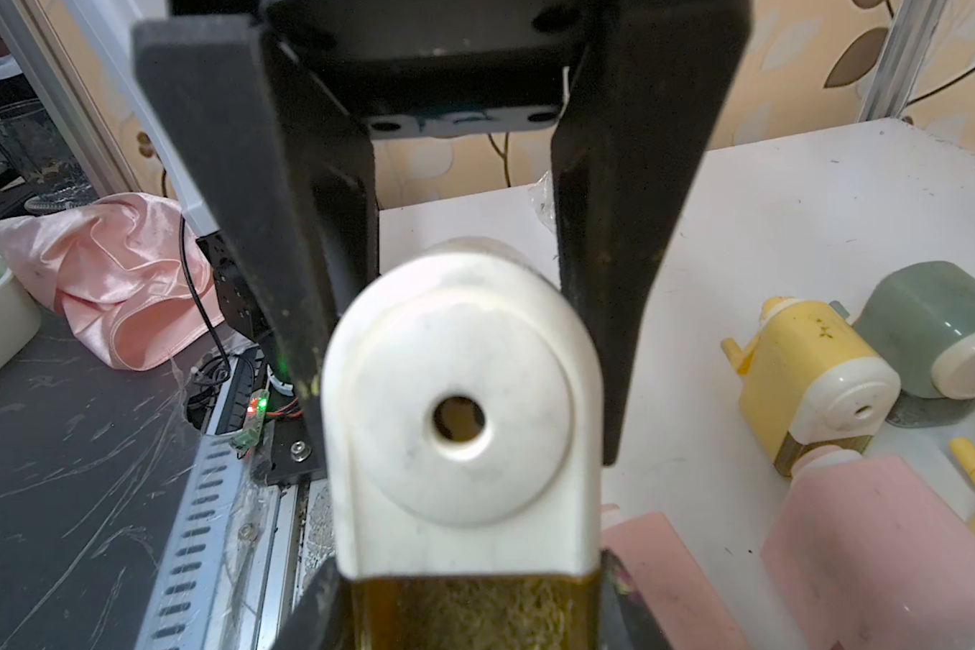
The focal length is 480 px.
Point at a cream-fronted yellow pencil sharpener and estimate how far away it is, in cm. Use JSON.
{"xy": [820, 389], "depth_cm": 25.8}
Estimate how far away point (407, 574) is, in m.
0.088
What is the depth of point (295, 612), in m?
0.079
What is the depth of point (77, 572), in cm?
30.2
